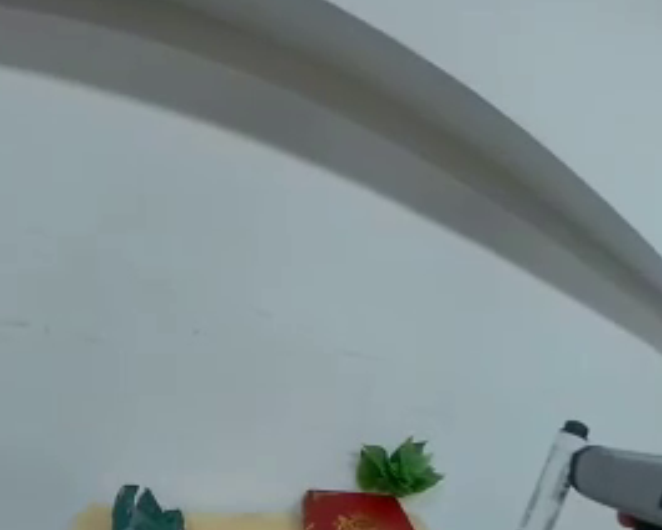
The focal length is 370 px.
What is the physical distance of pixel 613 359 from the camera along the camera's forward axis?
0.84 metres

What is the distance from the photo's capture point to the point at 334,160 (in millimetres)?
679

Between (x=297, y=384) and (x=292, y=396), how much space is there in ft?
0.08

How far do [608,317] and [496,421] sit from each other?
459 millimetres

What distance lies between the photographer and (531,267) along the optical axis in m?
0.77

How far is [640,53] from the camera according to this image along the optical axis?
0.68 meters

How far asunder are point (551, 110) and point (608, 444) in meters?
0.98

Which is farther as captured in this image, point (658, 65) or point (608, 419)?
point (608, 419)

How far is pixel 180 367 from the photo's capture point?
614 mm

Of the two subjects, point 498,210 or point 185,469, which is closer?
point 185,469

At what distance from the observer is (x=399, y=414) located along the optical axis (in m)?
0.69

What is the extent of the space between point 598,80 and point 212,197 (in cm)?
72.4

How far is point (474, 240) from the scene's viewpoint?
736 millimetres

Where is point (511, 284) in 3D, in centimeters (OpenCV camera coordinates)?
(37.6, 2.7, 75.6)

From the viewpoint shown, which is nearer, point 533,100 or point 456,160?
point 533,100

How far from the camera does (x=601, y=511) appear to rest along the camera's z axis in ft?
2.77

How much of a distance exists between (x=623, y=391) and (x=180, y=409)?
115.7cm

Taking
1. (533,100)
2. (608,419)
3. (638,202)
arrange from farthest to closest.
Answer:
(608,419) → (638,202) → (533,100)

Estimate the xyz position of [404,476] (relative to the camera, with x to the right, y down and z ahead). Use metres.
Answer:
(0.117, 0.397, 0.640)

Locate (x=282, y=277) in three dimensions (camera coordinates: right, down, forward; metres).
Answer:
(-0.078, 0.019, 0.656)

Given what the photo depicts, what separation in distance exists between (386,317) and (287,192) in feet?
0.88

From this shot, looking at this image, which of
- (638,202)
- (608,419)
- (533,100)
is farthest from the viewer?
(608,419)

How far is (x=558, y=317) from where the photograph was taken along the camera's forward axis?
2.585 ft
